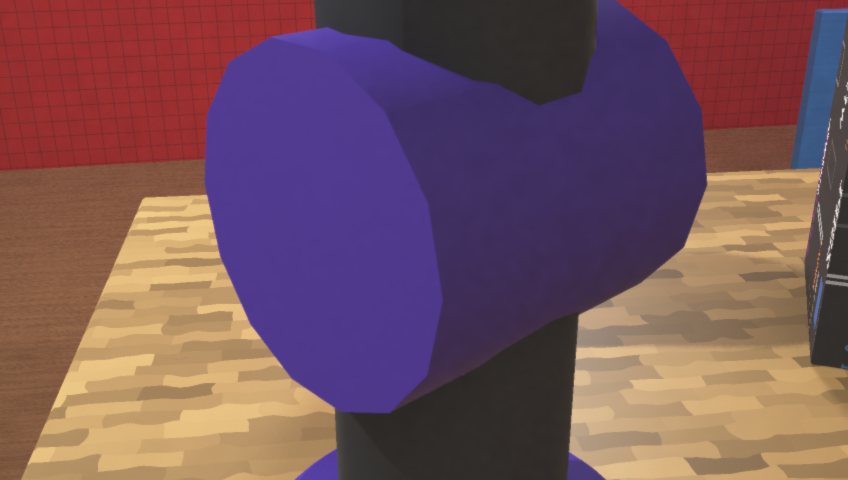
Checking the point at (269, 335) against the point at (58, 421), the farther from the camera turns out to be the point at (58, 421).
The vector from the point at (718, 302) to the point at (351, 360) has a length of 0.277 m.
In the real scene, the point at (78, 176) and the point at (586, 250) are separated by 3.318 m, point to point.
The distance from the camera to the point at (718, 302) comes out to 0.410 m.
